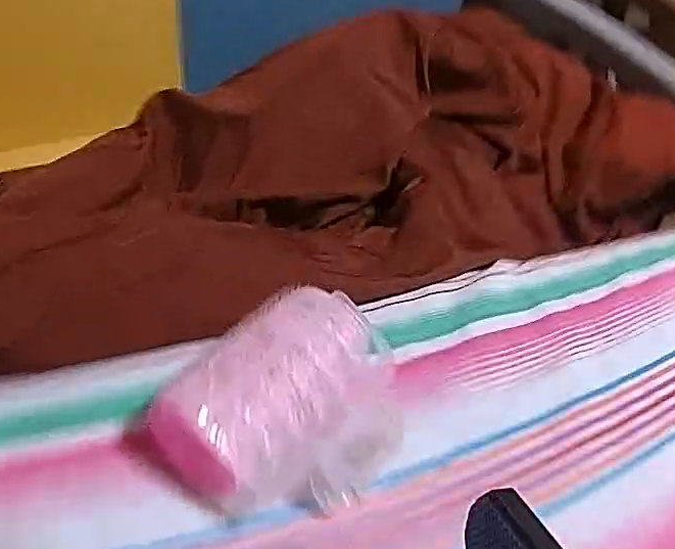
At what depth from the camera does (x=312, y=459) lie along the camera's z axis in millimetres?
165

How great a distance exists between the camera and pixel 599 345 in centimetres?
24.0

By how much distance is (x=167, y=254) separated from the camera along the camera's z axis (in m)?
0.23

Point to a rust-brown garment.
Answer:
[208, 206]

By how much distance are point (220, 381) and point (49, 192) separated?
20.7 cm

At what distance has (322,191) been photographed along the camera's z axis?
0.32 m

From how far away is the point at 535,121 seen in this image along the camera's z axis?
0.46 meters

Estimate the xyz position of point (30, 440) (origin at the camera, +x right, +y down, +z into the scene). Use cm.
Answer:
(-9.3, 5.1, 17.2)

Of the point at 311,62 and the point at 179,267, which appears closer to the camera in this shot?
the point at 179,267

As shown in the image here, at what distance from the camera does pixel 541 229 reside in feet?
1.42

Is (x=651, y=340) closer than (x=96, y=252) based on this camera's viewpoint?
No

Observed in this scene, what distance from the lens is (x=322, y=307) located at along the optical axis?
183 mm

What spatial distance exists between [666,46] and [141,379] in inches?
31.43

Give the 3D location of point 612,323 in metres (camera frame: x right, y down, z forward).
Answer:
(0.119, 0.019, 0.251)

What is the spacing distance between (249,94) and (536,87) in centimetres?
24.7

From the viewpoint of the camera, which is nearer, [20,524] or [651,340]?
[20,524]

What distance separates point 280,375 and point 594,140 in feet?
1.27

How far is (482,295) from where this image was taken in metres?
0.25
